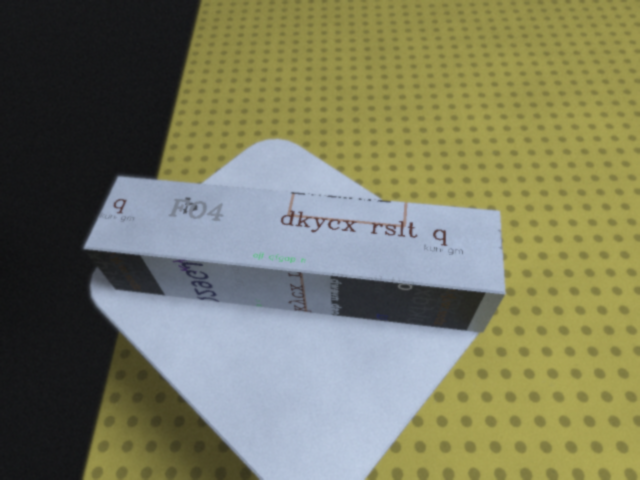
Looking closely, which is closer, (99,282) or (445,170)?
(99,282)

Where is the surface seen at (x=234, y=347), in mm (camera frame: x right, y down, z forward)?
(-39, 49, 229)

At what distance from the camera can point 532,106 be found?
1.652 feet

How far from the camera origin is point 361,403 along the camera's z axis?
213 mm

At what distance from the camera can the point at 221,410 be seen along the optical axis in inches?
8.40

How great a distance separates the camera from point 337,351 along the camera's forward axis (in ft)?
0.742

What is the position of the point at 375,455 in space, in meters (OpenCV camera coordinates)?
(0.022, 0.086, 0.201)

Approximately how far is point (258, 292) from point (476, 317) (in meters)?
0.096

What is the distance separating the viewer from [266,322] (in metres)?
0.235

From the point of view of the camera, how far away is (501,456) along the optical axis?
1.064 feet

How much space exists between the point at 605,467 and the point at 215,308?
268mm

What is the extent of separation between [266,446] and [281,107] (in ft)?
1.252

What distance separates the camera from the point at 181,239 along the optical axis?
0.216m

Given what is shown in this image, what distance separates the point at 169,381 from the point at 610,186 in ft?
1.334

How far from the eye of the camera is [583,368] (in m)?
0.354

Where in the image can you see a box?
[302, 252]

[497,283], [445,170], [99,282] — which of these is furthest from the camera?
[445,170]

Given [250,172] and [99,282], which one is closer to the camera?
[99,282]
